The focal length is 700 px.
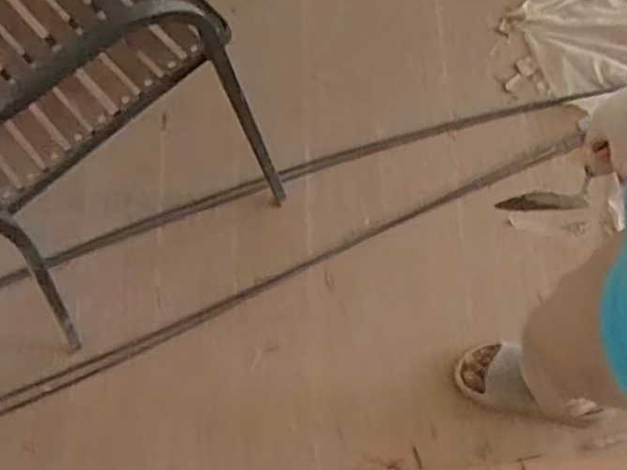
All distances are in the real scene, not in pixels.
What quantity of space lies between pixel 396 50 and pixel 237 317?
770mm

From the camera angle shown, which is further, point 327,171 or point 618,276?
point 327,171

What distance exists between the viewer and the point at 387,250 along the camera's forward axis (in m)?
1.31

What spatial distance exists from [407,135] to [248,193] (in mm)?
335

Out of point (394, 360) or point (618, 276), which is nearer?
point (618, 276)

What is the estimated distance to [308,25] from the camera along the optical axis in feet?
5.38

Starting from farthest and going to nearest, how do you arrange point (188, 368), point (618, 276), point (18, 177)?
point (188, 368) > point (18, 177) > point (618, 276)

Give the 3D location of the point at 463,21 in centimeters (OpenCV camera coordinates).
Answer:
(35.5, -50.0, 165.9)

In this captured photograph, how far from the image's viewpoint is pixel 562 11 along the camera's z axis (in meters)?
1.44

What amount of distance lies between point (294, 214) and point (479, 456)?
56.7cm

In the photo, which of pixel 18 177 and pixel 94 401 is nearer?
pixel 18 177

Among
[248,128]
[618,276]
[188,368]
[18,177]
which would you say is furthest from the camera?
[188,368]

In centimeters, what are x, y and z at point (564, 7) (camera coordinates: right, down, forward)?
(51.9, -47.0, 144.0)

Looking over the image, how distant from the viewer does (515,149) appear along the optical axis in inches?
55.51

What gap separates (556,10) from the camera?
4.723 ft

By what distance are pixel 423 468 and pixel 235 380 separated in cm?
39.2

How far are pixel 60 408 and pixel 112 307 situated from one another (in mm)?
198

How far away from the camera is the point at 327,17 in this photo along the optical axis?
1624mm

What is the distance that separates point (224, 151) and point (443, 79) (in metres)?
0.58

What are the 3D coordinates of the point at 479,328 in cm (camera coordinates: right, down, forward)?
(32.6, 18.3, 134.4)

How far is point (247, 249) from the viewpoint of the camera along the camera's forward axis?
54.37 inches

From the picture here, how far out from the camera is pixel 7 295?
1359 millimetres

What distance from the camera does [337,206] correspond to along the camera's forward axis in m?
1.39
